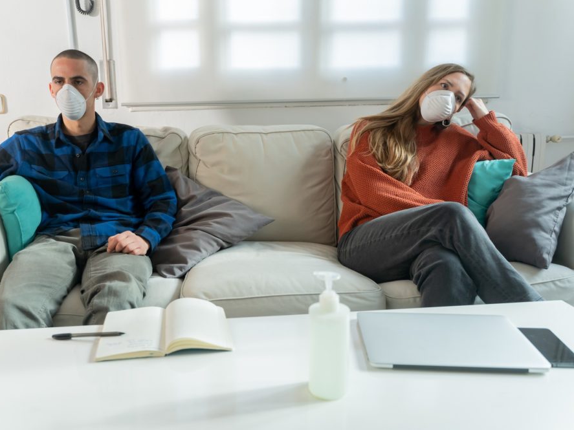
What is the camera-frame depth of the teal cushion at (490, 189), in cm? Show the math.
Edge pixels: (513, 159), (480, 224)
Physical size parallel to the image plane ≈ 24.9 cm
Size in pixels = √((513 - 480)² + (224 - 159)²) = 73 px
Focal length ≈ 490 px
Distance = focal length · physical size / size in pixels = 490 · 24.9 / 73 = 167.1 cm
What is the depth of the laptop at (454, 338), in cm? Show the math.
Edge pixels: (361, 341), (535, 347)
Physical size parallel to the image plane ≈ 30.0 cm
Size in pixels = √((535 - 361)² + (347 - 341)²) = 174 px
Distance = focal length · physical size / size in pixels = 490 · 30.0 / 174 = 84.5 cm
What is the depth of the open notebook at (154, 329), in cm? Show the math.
Edge pixels: (97, 341), (230, 329)
Physical size parallel to the image plane ≈ 24.3 cm
Size in pixels = √((230 - 97)² + (341 - 329)²) = 134 px
Distance = focal length · physical size / size in pixels = 490 · 24.3 / 134 = 88.9 cm
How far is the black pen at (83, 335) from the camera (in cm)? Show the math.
Edge pixels: (51, 336), (124, 334)
Physical size parallel to the image plane ≈ 13.5 cm
Size in pixels = √((124 - 51)² + (336 - 334)²) = 73 px
Distance = focal length · physical size / size in pixels = 490 · 13.5 / 73 = 90.6 cm
